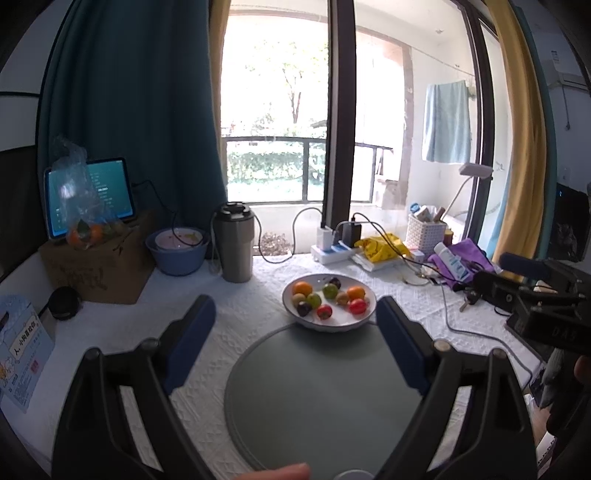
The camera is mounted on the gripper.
What size is the steel tumbler along its longest edge (centimetres)? Just the number. 17.9
If you measured straight from the cardboard box @ column 100, row 270 to the round grey mat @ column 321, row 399 with a ruler, what would you get (centimetres)? Just the number. 44.5
